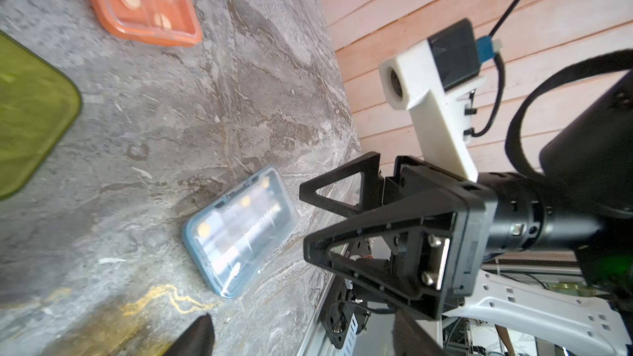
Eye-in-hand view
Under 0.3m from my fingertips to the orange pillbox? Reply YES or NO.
YES
